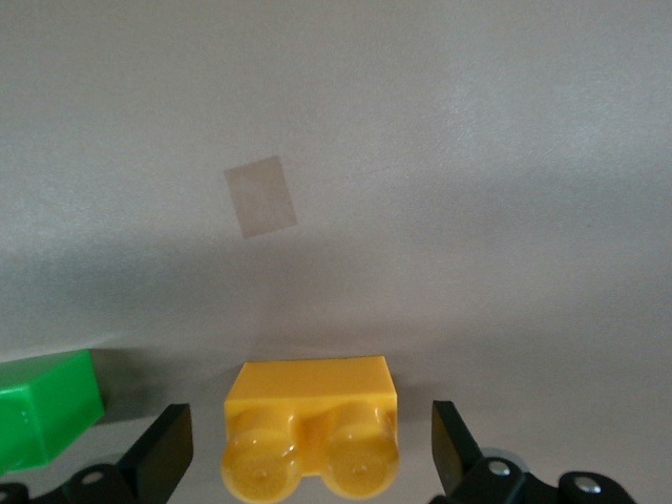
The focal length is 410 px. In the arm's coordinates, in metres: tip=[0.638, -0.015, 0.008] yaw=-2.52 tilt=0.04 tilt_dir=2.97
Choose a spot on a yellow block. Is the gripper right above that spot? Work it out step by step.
Yellow block: pixel (312, 428)
Where the gripper would land: (313, 410)
Offset right in the picture ≈ 0.000 m
Offset up in the picture ≈ 0.004 m
Picture right, in the arm's axes = (cos(yaw), sin(yaw)) = (cos(-2.52), sin(-2.52)) = (-0.813, -0.582)
Picture up, in the arm's axes = (-sin(yaw), cos(yaw)) = (0.582, -0.813)
Move = offset right · picture right + offset up · picture up = 0.000 · (-0.813, -0.582) + 0.004 · (0.582, -0.813) = (0.002, -0.003) m
New position = tip + move = (0.638, -0.015) + (0.002, -0.003) = (0.640, -0.018) m
Length of the move = √(0.002² + (-0.003)²) = 0.004 m
Lined up (within 0.02 m)? 0.004 < 0.02, so yes
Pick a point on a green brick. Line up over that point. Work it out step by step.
Green brick: pixel (45, 411)
Where the gripper would land: (313, 410)
Offset right in the picture ≈ -0.095 m
Offset up in the picture ≈ 0.010 m
Picture right, in the arm's axes = (cos(yaw), sin(yaw)) = (cos(-2.52), sin(-2.52)) = (-0.813, -0.582)
Picture up, in the arm's axes = (-sin(yaw), cos(yaw)) = (0.582, -0.813)
Move = offset right · picture right + offset up · picture up = -0.095 · (-0.813, -0.582) + 0.010 · (0.582, -0.813) = (0.083, 0.047) m
New position = tip + move = (0.638, -0.015) + (0.083, 0.047) = (0.721, 0.032) m
Length of the move = √(0.083² + 0.047²) = 0.095 m
Lined up to begin with (within 0.02 m)? 0.095 ≥ 0.02, so no
